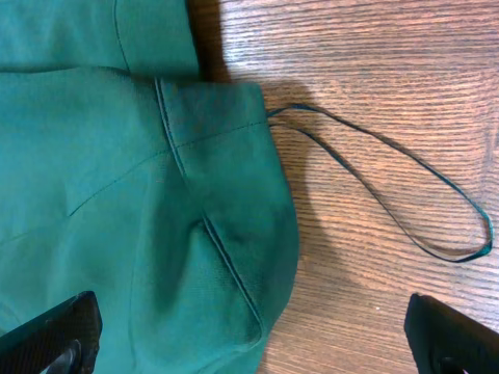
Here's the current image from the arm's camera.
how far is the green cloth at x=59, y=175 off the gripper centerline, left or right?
12.4 centimetres left.

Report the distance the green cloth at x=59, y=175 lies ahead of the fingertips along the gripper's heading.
Approximately 11.7 centimetres.

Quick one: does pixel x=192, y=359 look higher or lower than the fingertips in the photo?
Lower.

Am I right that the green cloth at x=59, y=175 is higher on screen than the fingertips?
Yes.

